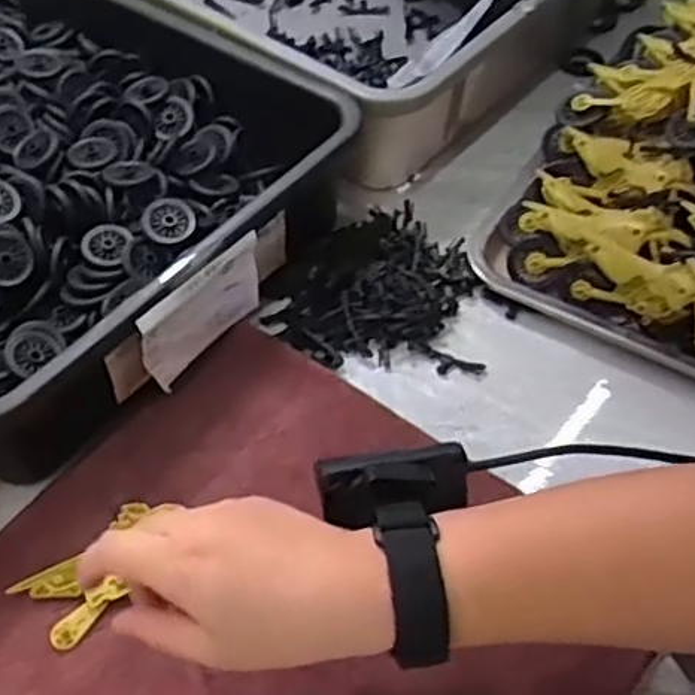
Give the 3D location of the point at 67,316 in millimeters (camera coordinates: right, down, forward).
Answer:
(-195, -21, 571)

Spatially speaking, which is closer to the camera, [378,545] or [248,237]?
[378,545]

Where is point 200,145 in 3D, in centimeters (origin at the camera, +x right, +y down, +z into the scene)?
(-11.5, -15.4, 65.4)

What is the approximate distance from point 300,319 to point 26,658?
0.287 metres

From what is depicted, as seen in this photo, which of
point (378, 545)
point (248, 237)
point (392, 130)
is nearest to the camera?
point (378, 545)

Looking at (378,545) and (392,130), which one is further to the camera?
(392,130)

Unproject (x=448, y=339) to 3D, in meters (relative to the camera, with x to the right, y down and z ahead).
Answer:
(0.068, -0.004, 0.612)

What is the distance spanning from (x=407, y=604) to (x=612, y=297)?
0.320 meters

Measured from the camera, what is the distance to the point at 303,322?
600 mm

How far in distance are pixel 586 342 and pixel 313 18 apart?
44.3 centimetres

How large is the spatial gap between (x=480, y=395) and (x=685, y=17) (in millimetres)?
348

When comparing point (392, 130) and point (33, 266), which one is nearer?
point (33, 266)

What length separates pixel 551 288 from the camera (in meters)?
0.634

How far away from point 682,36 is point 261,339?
1.331 feet

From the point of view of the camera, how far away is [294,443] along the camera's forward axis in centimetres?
54.6

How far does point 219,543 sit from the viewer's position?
0.349 m

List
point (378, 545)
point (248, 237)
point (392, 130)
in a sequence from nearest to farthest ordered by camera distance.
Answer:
point (378, 545), point (248, 237), point (392, 130)

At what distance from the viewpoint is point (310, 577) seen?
35.1 centimetres

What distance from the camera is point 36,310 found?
1.870 ft

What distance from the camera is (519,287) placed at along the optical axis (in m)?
0.618

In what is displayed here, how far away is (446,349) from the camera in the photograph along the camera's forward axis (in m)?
0.606

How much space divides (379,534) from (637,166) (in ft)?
1.362

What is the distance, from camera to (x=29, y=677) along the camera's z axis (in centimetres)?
43.6
